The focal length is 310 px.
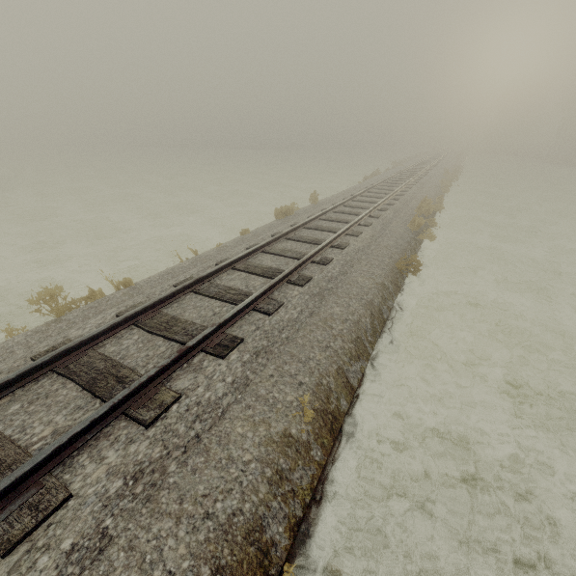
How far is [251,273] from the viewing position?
24.5ft

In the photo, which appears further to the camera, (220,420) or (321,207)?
(321,207)

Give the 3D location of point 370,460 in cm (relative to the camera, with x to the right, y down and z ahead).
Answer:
(121, 254, 453)

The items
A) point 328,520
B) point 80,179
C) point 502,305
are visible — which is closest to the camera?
point 328,520

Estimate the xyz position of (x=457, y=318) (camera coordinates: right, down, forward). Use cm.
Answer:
(454, 82, 828)

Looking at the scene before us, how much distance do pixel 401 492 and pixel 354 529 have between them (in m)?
0.86

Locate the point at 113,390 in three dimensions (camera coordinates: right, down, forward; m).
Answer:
(-2.30, 1.34, 4.03)

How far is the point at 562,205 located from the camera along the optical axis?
21.7 m

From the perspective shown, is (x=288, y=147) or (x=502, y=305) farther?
(x=288, y=147)

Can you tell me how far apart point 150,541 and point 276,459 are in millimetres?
1386

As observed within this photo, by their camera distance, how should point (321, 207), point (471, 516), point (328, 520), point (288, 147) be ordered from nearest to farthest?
point (328, 520) < point (471, 516) < point (321, 207) < point (288, 147)

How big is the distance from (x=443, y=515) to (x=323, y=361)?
244 centimetres

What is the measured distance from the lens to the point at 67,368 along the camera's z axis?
173 inches

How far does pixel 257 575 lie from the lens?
9.29 feet

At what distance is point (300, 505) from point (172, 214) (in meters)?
17.3

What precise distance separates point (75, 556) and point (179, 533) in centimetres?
83

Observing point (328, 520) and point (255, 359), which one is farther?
point (255, 359)

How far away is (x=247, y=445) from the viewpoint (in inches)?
141

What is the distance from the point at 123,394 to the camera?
3746 mm

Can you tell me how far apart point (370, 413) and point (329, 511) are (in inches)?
69.9

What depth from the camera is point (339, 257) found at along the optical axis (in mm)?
8620

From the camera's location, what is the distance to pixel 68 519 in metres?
2.74

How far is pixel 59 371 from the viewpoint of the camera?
170 inches
